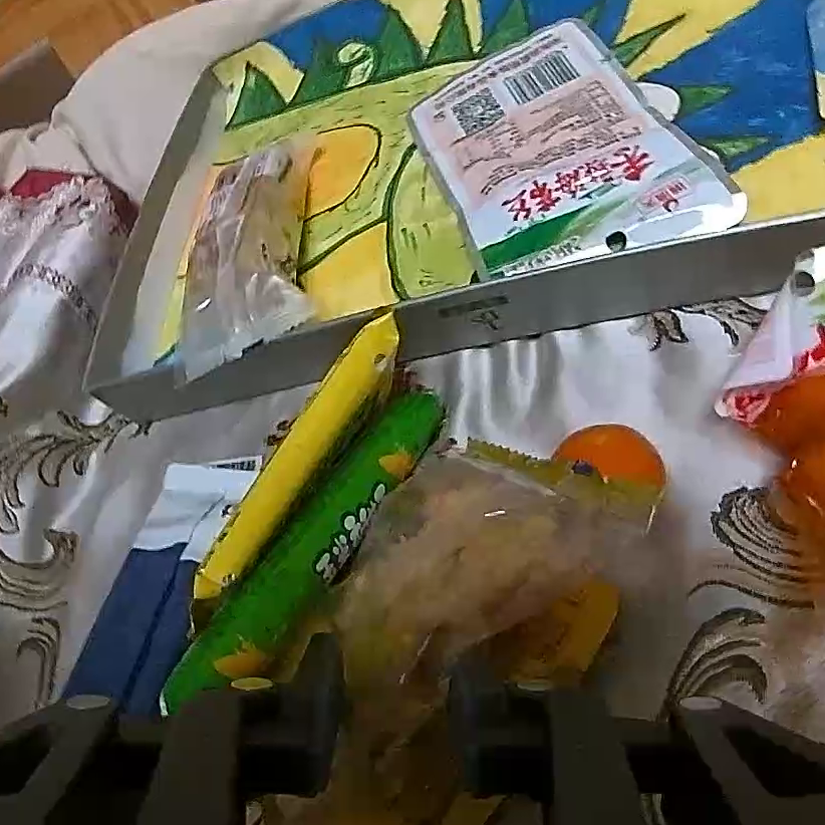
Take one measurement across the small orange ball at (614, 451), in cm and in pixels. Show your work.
Real size ≈ 2.9 cm
Endpoints: (561, 443), (663, 460)
Size in pixels = √((663 - 561)² + (460 - 443)²) = 103 px
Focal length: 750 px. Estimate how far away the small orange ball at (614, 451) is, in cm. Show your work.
Depth = focal length · real size / size in pixels = 750 · 2.9 / 103 = 21.1 cm
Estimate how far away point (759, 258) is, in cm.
20.1
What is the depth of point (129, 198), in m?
0.397
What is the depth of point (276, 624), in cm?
19.5
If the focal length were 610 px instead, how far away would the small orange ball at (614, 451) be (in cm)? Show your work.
Depth = focal length · real size / size in pixels = 610 · 2.9 / 103 = 17.2 cm
